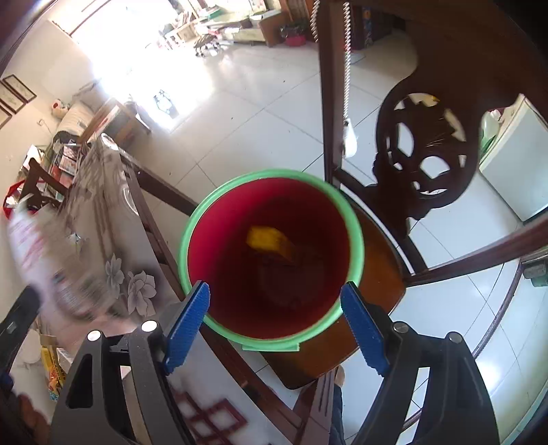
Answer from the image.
(1) For this photo, is the surface at (246, 161) or the surface at (384, 286) closer to the camera?
Solution: surface at (384, 286)
(2) How far does the surface at (421, 141) lie from the point of view of this shot in inches?
Solution: 8.2
(3) Need depth of the surface at (161, 215) from the camera. (in inches)
Solution: 48.9
(4) From this vantage point, how far off is the surface at (311, 328) in inches?
Solution: 8.7
(5) How far does the surface at (102, 302) lie from the point of view of this shot in inches?
Solution: 8.9
(6) Between the surface at (384, 286) and the surface at (311, 328), what's the distance in inches?
Solution: 11.8
